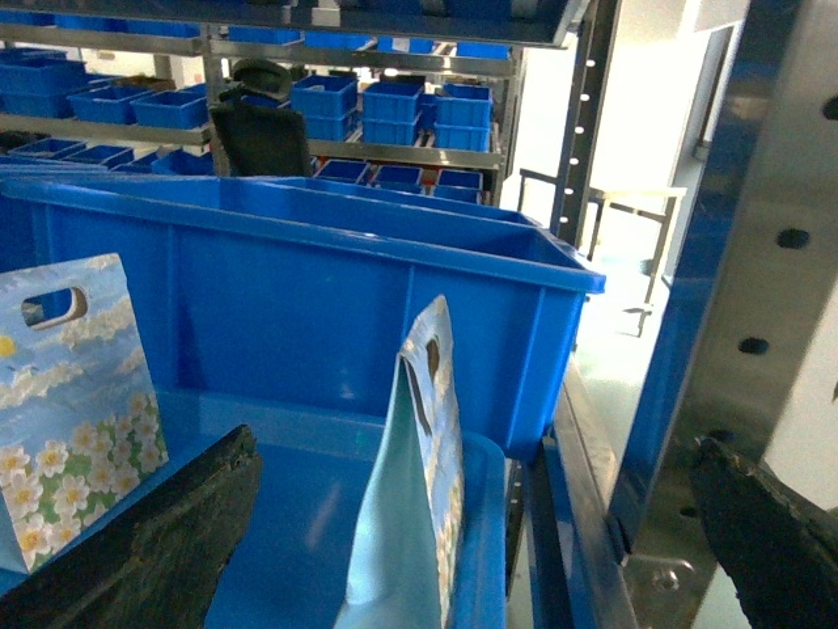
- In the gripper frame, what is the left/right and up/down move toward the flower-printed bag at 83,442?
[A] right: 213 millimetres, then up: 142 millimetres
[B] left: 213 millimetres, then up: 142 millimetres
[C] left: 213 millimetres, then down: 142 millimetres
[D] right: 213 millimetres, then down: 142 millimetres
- C
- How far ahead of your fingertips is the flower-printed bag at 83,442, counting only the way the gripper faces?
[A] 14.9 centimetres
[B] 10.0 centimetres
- A
